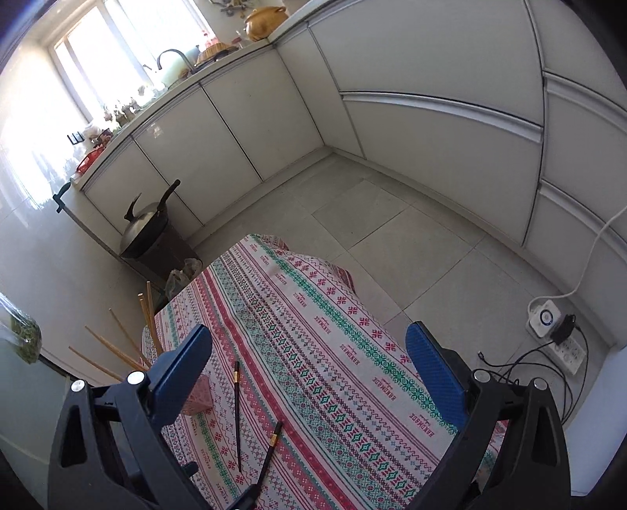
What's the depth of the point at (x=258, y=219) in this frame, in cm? 120.3
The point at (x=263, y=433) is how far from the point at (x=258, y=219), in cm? 104.6
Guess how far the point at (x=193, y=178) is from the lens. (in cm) 107.0
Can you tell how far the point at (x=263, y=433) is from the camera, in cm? 28.5
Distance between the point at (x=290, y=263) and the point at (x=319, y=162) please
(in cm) 100.8
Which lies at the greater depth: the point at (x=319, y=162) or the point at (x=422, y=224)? point at (x=319, y=162)
